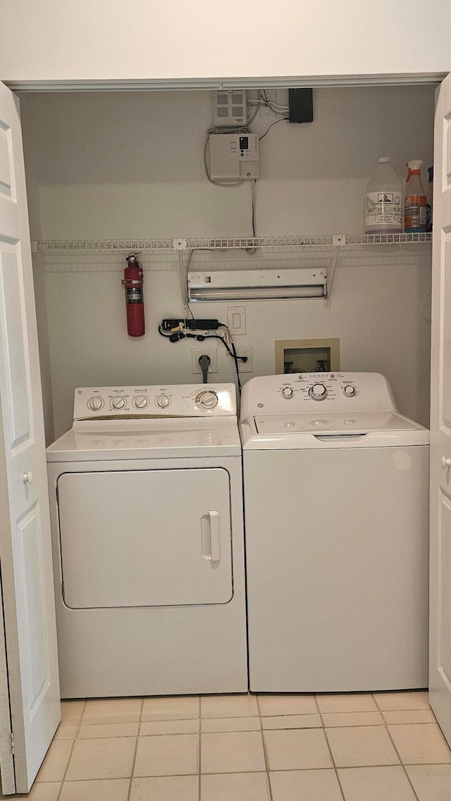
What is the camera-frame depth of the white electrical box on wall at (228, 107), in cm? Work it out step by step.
Edges: (230, 90), (230, 127)
Real size across the view ≈ 15.4 cm
Size in the image = 127 - 90 = 37 px
Focal length ≈ 660 px
Depth = focal length * real size / size in the image = 660 * 15.4 / 37 = 274.7 cm
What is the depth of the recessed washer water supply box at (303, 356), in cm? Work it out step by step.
Edges: (275, 357), (339, 355)
Real size across the view ≈ 28.5 cm
Size in the image = sqrt((339 - 275)^2 + (357 - 355)^2) = 64 px
Depth = focal length * real size / size in the image = 660 * 28.5 / 64 = 293.9 cm
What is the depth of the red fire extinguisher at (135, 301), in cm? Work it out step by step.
Edges: (131, 253), (135, 338)
Real size across the view ≈ 35.4 cm
Size in the image = sqrt((135 - 131)^2 + (338 - 253)^2) = 85 px
Depth = focal length * real size / size in the image = 660 * 35.4 / 85 = 274.9 cm
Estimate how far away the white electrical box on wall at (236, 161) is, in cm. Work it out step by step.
Edges: (206, 158), (259, 158)
Real size across the view ≈ 22.0 cm
Size in the image = 259 - 206 = 53 px
Depth = focal length * real size / size in the image = 660 * 22.0 / 53 = 274.0 cm
